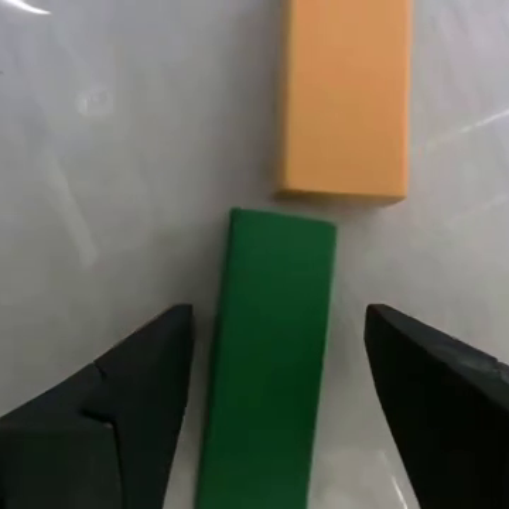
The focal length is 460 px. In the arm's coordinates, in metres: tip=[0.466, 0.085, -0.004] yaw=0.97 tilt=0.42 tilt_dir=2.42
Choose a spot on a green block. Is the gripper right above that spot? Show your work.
Green block: pixel (270, 340)
Where the gripper would land: (289, 328)
Error right in the picture: about -0.006 m
Error up in the picture: about 0.000 m
Picture right, in the arm's axes = (cos(yaw), sin(yaw)) = (cos(0.97), sin(0.97)) = (0.565, 0.825)
Picture up, in the arm's axes = (-sin(yaw), cos(yaw)) = (-0.825, 0.565)
Move = error right * picture right + error up * picture up = -0.006 * (0.565, 0.825) + 0.000 * (-0.825, 0.565) = (-0.003, -0.005) m
Goal = tip + move = (0.466, 0.085) + (-0.003, -0.005) = (0.463, 0.080) m
Length of the move = sqrt((-0.003)^2 + (-0.005)^2) = 0.006 m
Lined up (within 0.02 m)? 0.006 < 0.02, so yes
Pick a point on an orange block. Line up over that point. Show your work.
Orange block: pixel (347, 96)
Where the gripper would land: (289, 328)
Error right in the picture: about 0.010 m
Error up in the picture: about 0.051 m
Picture right, in the arm's axes = (cos(yaw), sin(yaw)) = (cos(0.97), sin(0.97)) = (0.565, 0.825)
Picture up, in the arm's axes = (-sin(yaw), cos(yaw)) = (-0.825, 0.565)
Move = error right * picture right + error up * picture up = 0.010 * (0.565, 0.825) + 0.051 * (-0.825, 0.565) = (-0.036, 0.037) m
Goal = tip + move = (0.466, 0.085) + (-0.036, 0.037) = (0.430, 0.122) m
Length of the move = sqrt((-0.036)^2 + 0.037^2) = 0.052 m
Lined up already (within 0.02 m)? 0.052 >= 0.02, so no
